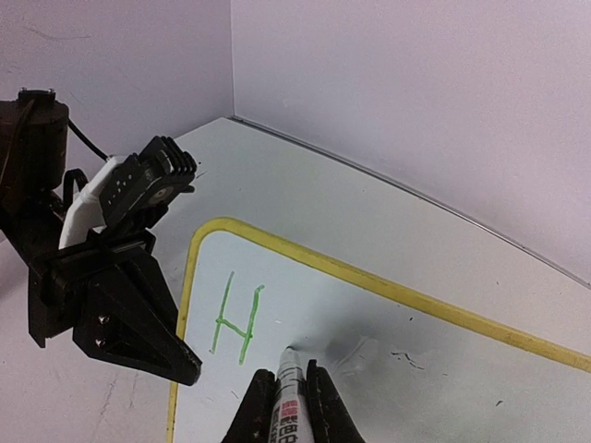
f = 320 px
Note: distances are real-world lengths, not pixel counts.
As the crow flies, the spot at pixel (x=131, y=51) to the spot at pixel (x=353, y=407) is 61.3 centimetres.
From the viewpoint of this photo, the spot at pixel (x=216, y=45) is 61.7 centimetres away.
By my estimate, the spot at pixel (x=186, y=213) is 45.6 centimetres from the camera.
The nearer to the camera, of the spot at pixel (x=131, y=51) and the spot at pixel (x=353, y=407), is the spot at pixel (x=353, y=407).
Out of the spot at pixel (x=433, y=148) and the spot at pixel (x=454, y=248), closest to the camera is the spot at pixel (x=454, y=248).
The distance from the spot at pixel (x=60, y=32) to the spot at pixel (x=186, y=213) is 36.9 centimetres.
